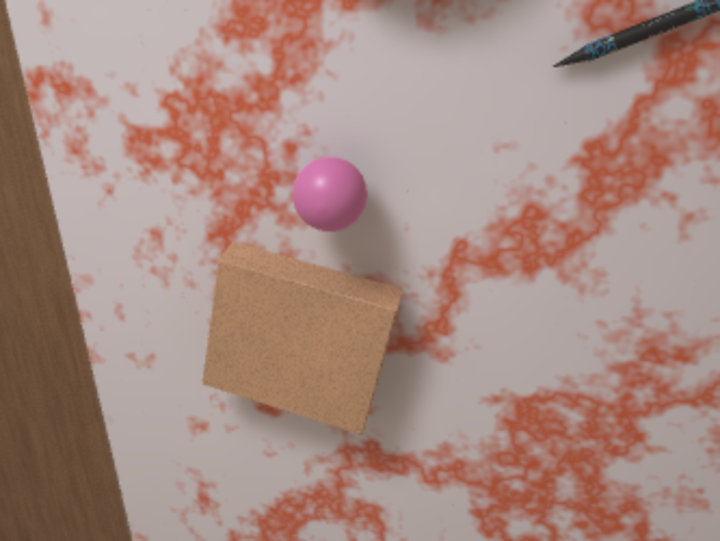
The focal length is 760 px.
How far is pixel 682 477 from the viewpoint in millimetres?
471

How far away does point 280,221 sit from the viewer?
443 millimetres

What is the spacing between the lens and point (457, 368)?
46.6 centimetres

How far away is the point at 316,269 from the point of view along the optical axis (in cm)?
44.6

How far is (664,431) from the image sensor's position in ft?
1.507

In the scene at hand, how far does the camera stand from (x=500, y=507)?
50.7cm

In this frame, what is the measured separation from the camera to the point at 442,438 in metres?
0.491
